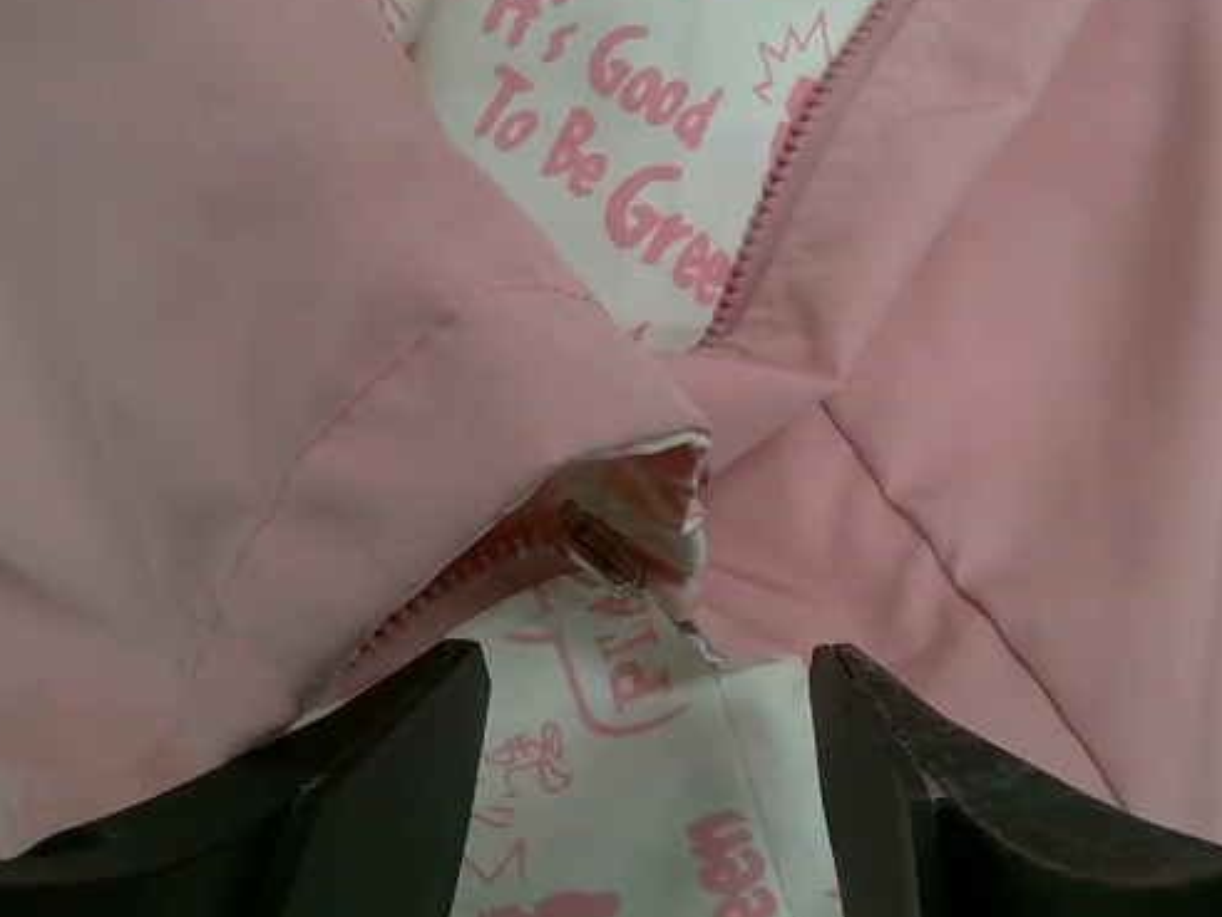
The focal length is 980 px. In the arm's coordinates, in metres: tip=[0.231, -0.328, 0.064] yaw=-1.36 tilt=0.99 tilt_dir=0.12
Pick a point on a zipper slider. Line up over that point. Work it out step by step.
Zipper slider: pixel (607, 550)
Where the gripper would land: (625, 637)
Offset right in the picture ≈ -0.005 m
Offset up in the picture ≈ 0.015 m
Picture right, in the arm's axes = (cos(yaw), sin(yaw)) = (cos(-1.36), sin(-1.36)) = (0.209, -0.978)
Picture up, in the arm's axes = (-sin(yaw), cos(yaw)) = (0.978, 0.209)
Move = offset right × picture right + offset up × picture up = -0.005 × (0.209, -0.978) + 0.015 × (0.978, 0.209) = (0.014, 0.008) m
Target = tip + move = (0.231, -0.328) + (0.014, 0.008) = (0.245, -0.320) m
Length of the move = √(0.014² + 0.008²) = 0.016 m
Lined up before moving (within 0.02 m)? 0.016 < 0.02, so yes
